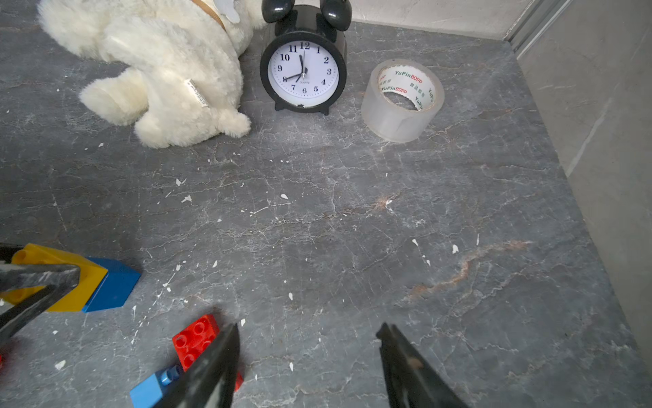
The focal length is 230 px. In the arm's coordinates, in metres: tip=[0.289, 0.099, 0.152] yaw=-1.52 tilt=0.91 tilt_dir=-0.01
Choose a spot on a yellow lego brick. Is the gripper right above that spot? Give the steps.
Yellow lego brick: pixel (89, 282)
Where the gripper would land: (304, 326)
Gap right in the image ≈ -0.167 m
Gap up in the image ≈ 0.029 m
Image right, in the arm's axes = (cos(yaw), sin(yaw)) = (cos(-1.52), sin(-1.52)) = (0.051, -0.999)
Image up, in the arm's axes = (-sin(yaw), cos(yaw)) = (0.999, 0.051)
Move = gap right × image right + gap up × image up = -0.167 × (0.051, -0.999) + 0.029 × (0.999, 0.051) = (0.020, 0.168) m
Goal = tip + move = (0.289, 0.099) + (0.020, 0.168) = (0.309, 0.267) m
Distance to move = √(0.020² + 0.168²) = 0.169 m
Lined up (within 0.02 m)? 0.169 ≥ 0.02, so no
